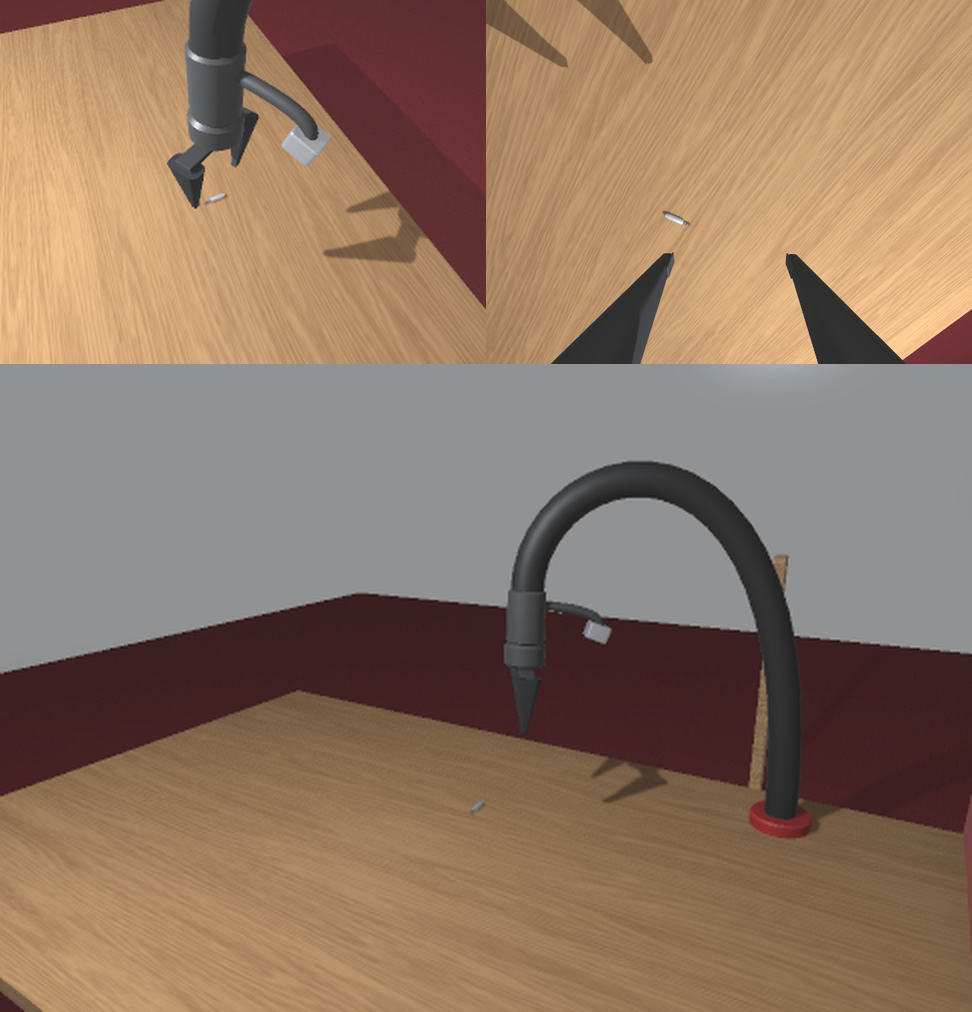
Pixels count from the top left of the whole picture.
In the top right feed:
In this image, the depth of the plug at pixel (676, 219) is roughly 33.1 centimetres.
The spot at pixel (566, 187) lies at roughly 31.2 centimetres from the camera.
The distance from the plug at pixel (676, 219) to the spot at pixel (859, 211) is 28.8 centimetres.
The Euclidean distance from the spot at pixel (490, 227) to the spot at pixel (511, 193) measures 7.2 centimetres.
Of the spot at pixel (526, 276) and the spot at pixel (495, 168), the shallower in depth is the spot at pixel (495, 168).
The spot at pixel (545, 15) has a depth from the camera of 24.1 centimetres.
The direct distance between the spot at pixel (495, 168) and the spot at pixel (545, 15) works out to 20.9 centimetres.
Seen from the camera, the spot at pixel (490, 227) lies at a depth of 32.9 centimetres.
